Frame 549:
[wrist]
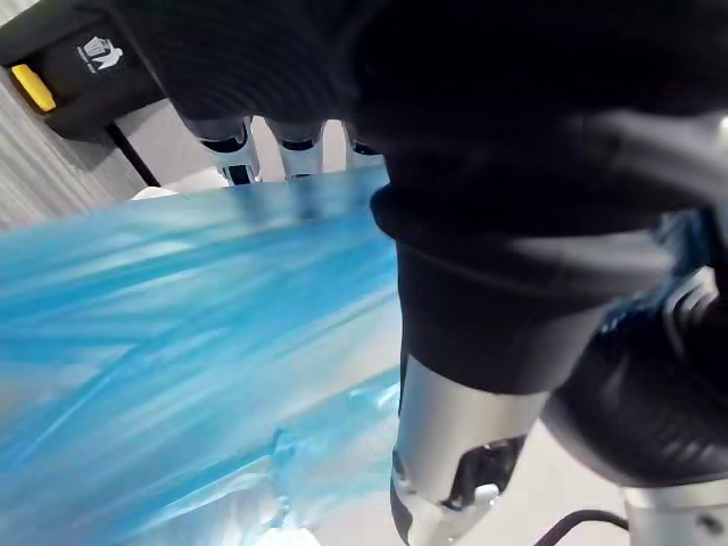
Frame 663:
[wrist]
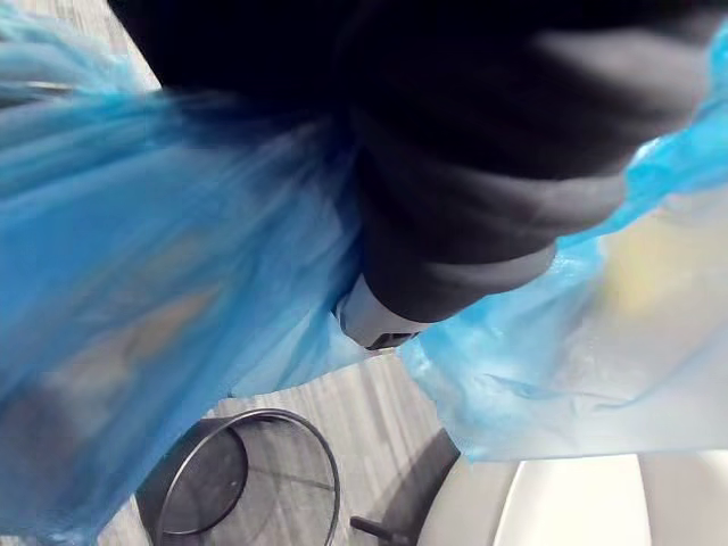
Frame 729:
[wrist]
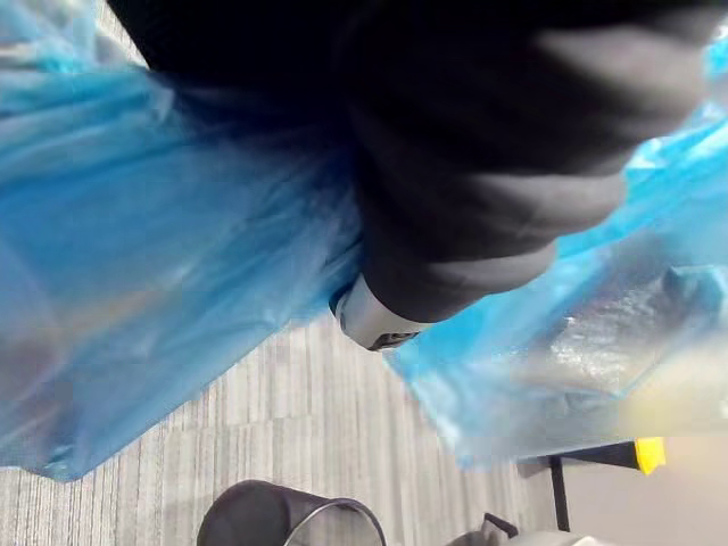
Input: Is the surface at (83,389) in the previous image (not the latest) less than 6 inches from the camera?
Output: Yes
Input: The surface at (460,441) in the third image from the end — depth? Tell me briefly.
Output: That's 3.1 inches.
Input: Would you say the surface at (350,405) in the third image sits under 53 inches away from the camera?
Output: Yes
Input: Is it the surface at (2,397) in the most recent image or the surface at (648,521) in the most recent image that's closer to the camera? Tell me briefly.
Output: The surface at (2,397) in the most recent image is closest.
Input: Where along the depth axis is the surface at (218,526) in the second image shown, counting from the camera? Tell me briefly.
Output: About 22.7 inches from the camera.
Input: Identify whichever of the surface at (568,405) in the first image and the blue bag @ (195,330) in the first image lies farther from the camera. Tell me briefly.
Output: The blue bag @ (195,330) in the first image is more distant.
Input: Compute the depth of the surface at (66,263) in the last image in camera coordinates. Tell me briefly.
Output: 3.6 inches, roughly.
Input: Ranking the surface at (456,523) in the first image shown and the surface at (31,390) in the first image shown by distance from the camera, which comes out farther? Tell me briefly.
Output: The surface at (31,390) in the first image shown sits farther back.
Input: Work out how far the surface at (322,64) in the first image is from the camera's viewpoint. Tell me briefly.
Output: Close to 2.4 inches.
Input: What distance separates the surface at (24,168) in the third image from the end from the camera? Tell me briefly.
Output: The surface at (24,168) in the third image from the end sits about 32.2 inches away.
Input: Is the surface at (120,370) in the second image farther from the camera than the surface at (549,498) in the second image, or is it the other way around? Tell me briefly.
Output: The surface at (549,498) in the second image, it's more distant.
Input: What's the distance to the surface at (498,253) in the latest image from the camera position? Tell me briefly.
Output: It's about 2.7 inches away.
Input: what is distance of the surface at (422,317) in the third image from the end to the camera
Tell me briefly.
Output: 2.8 inches.
